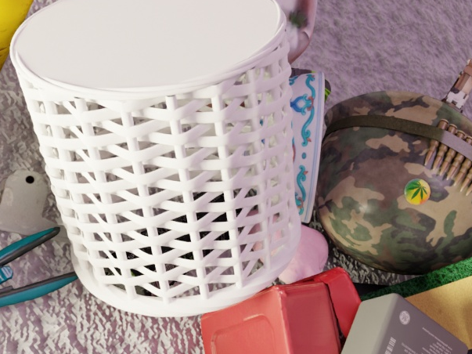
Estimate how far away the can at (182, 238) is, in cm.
64.1
